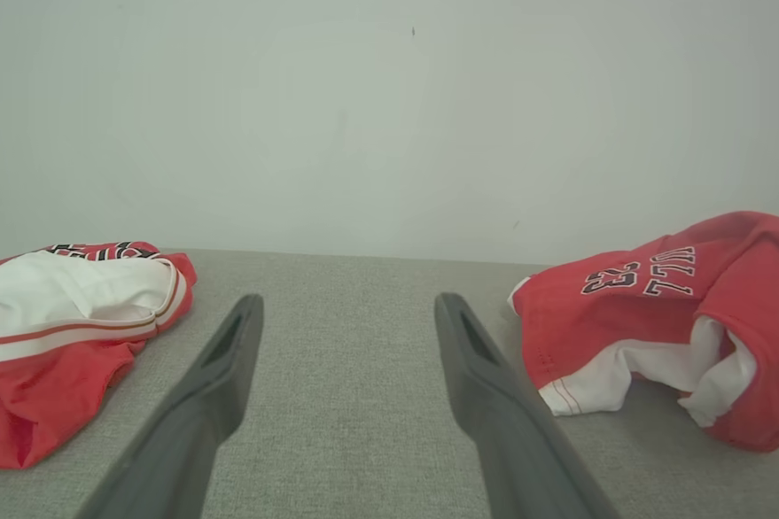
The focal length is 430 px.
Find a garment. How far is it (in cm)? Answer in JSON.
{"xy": [699, 344], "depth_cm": 22.8}
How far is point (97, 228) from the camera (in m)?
0.643
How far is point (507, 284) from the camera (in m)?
0.437
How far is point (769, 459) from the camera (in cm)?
24.8
